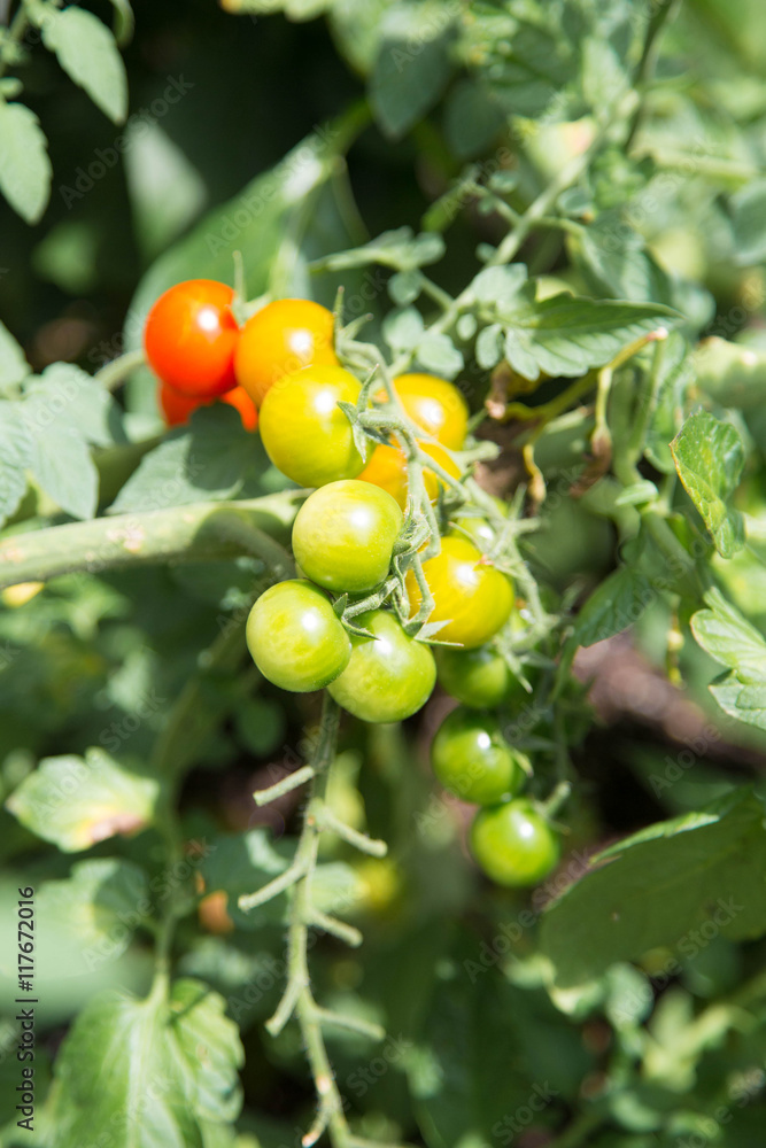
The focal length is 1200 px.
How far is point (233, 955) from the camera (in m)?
0.39
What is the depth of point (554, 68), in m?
0.32
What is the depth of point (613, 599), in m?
0.27
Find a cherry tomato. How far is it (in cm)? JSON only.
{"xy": [193, 338], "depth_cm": 28.3}
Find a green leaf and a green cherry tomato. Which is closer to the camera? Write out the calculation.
Green leaf: at (574, 333), depth ≈ 27.6 cm
Green cherry tomato: at (311, 426), depth ≈ 24.0 cm
Compare the depths: 24.0 < 27.6
Closer: green cherry tomato
